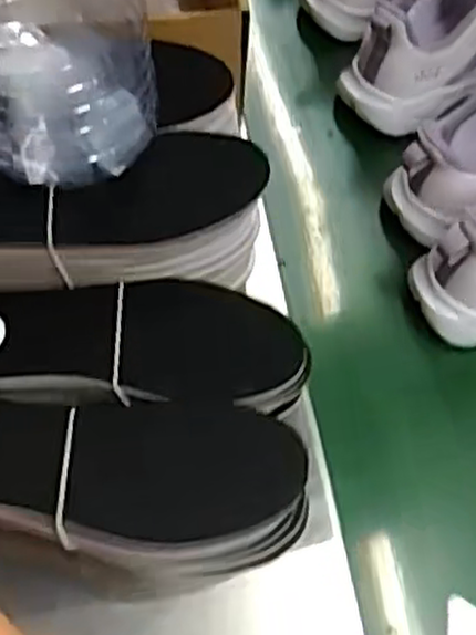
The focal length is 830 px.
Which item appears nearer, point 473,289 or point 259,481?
point 259,481

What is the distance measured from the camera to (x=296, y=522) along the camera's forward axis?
439 millimetres

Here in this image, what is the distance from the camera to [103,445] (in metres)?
0.452

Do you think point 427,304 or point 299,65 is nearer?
point 427,304

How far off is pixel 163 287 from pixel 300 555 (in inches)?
6.68

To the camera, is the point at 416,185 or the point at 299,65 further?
the point at 299,65

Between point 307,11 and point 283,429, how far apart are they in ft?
1.303

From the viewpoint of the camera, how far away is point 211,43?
1.729 feet

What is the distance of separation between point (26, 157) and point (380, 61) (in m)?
0.276

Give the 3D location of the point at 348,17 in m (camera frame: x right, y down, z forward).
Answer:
(0.090, -0.244, 0.656)

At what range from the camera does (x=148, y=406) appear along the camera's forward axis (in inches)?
17.83

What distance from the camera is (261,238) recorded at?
1.701 feet

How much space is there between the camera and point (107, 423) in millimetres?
455

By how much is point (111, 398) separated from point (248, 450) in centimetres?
8.0

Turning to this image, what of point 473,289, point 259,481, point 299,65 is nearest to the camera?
point 259,481

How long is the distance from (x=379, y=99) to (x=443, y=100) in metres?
0.053

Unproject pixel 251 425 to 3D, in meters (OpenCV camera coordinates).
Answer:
(0.009, 0.055, 0.438)

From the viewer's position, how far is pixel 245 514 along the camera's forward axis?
0.413 metres

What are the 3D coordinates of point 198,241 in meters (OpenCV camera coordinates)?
(-0.020, -0.042, 0.462)

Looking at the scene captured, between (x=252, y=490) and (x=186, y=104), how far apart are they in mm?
226

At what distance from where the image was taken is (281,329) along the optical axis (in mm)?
466

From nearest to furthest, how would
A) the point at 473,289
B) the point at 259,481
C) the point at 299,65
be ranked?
1. the point at 259,481
2. the point at 473,289
3. the point at 299,65

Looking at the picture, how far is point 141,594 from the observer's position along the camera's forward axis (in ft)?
1.469
